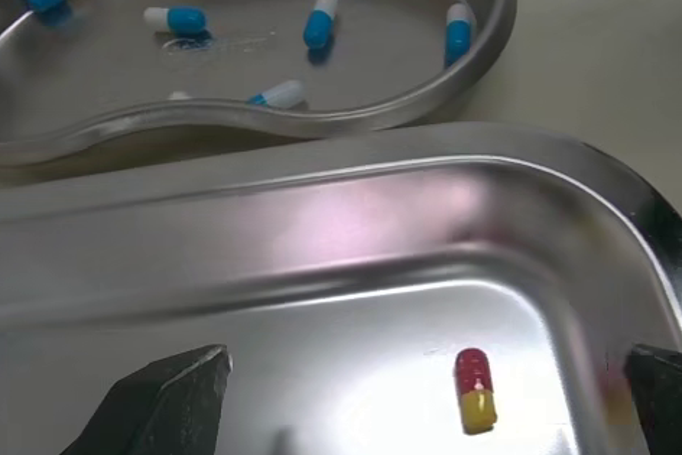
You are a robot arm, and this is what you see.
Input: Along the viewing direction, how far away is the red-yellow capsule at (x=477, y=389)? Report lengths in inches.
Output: Roughly 5.0 in from the viewpoint.
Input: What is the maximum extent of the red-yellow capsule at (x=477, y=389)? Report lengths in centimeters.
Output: Looks like 1.9 cm.
